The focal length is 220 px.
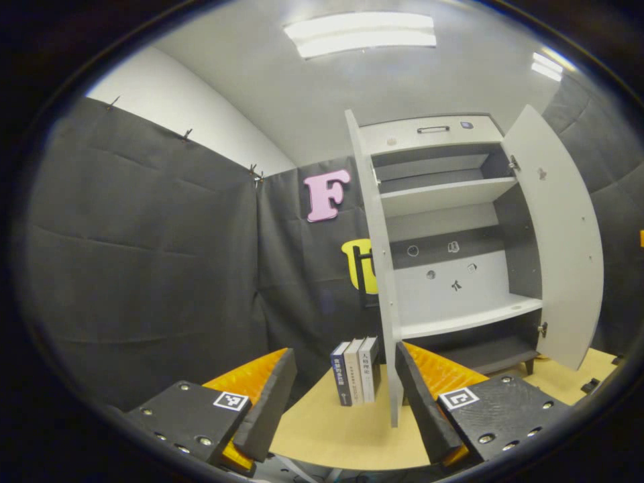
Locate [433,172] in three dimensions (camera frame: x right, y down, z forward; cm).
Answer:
(46.4, -33.8, 77.6)

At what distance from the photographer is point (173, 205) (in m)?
0.775

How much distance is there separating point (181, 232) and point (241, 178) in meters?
0.660

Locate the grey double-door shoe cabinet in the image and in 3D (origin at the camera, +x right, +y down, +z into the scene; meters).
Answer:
[451,194], at (0.417, -0.174, 0.587)

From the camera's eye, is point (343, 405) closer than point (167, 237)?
Yes

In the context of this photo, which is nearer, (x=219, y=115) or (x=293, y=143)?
(x=219, y=115)

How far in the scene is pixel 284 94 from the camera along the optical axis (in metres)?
1.653

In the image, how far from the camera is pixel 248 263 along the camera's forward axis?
1146mm

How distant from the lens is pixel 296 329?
3.635ft

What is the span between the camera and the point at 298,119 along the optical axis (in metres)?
2.073

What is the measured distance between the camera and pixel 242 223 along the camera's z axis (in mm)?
1192

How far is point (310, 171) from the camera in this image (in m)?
1.329

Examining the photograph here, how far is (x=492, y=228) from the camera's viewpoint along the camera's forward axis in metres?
0.670

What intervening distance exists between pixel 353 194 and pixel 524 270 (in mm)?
955

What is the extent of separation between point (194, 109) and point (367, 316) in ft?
6.985

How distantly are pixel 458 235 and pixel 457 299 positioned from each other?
11.45 inches

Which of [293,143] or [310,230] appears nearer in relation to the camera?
[310,230]

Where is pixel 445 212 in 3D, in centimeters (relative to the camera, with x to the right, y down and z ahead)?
(49.1, -13.2, 75.1)
